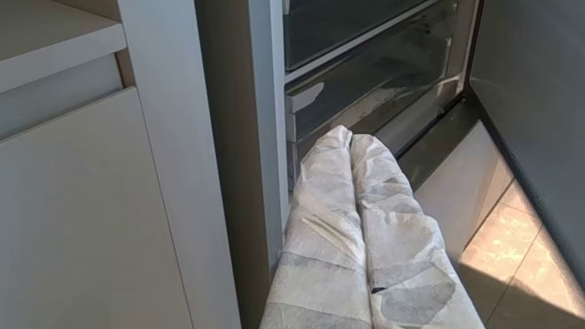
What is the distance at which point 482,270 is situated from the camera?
1471 millimetres

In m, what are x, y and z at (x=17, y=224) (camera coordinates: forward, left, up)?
(0.327, 0.181, -0.040)

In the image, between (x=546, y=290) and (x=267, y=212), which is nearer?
(x=267, y=212)

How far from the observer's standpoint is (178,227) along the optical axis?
1.472 feet

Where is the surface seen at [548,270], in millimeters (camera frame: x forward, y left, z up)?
(1472, -787, -325)

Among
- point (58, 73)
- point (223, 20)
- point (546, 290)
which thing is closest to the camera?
point (58, 73)

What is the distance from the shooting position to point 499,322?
1.339 m

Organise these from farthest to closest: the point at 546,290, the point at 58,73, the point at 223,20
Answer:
the point at 546,290
the point at 223,20
the point at 58,73

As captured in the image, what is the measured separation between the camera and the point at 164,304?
46.4 centimetres

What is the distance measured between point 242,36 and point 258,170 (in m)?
0.148

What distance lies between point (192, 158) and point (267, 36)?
13.5 centimetres

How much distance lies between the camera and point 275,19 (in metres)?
0.470

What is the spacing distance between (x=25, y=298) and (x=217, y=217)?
19.3cm

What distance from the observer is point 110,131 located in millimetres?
361

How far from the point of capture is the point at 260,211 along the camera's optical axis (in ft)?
1.868

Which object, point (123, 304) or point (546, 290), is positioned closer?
point (123, 304)

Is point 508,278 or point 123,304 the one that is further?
point 508,278

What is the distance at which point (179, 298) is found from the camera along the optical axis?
0.478 meters

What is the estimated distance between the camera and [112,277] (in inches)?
15.88

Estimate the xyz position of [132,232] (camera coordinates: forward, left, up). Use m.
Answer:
(0.404, 0.130, -0.055)

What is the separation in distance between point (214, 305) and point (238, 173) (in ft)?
0.485

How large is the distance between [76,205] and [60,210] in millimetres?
12

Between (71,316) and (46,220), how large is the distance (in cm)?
9.3
